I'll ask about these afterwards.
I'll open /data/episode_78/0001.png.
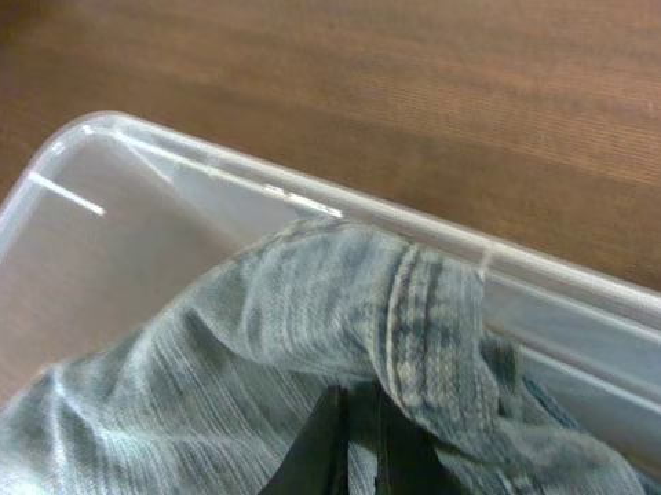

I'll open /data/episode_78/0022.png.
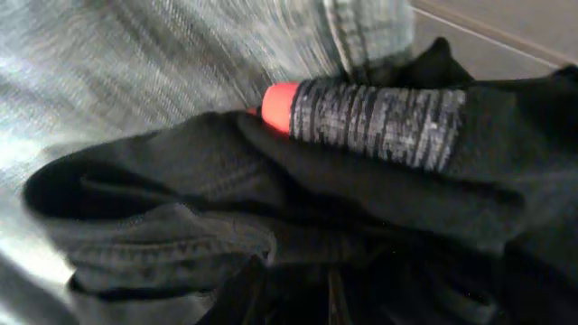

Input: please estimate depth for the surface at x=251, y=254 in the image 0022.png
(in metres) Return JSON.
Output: {"value_m": 0.085}
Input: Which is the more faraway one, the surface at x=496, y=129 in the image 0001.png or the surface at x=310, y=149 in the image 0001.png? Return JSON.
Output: {"value": "surface at x=310, y=149 in the image 0001.png"}
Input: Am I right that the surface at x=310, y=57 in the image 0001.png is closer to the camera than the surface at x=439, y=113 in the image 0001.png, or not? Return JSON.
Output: {"value": false}
